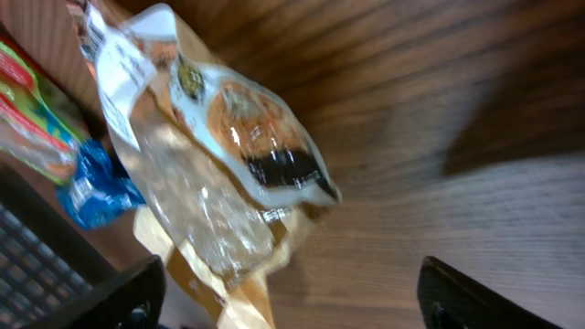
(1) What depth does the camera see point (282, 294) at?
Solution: approximately 9.4 inches
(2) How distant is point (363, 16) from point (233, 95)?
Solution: approximately 1.8 inches
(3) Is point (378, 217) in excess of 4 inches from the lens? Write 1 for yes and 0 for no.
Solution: 1
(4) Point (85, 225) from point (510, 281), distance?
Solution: approximately 11.9 inches
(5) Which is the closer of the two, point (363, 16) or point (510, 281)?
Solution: point (363, 16)
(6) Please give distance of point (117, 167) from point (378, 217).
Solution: approximately 7.2 inches
